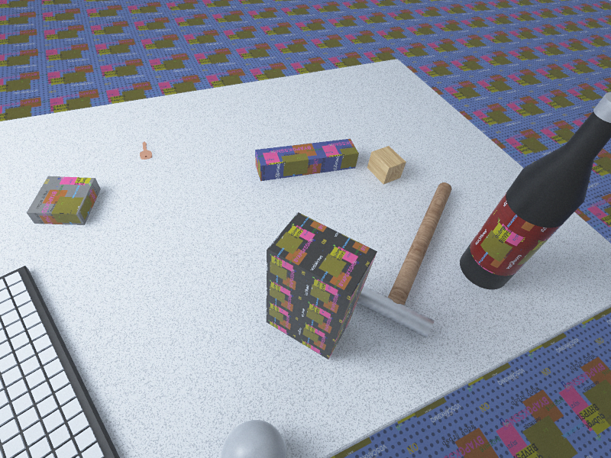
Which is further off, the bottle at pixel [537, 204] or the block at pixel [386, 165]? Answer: block
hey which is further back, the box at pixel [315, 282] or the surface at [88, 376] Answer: surface at [88, 376]
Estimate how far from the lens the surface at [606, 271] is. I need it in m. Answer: 0.618
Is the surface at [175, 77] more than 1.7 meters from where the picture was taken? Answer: yes
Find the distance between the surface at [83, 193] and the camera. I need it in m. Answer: 0.594
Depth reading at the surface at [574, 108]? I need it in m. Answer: 2.352
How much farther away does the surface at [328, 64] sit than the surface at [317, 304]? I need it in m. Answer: 2.044
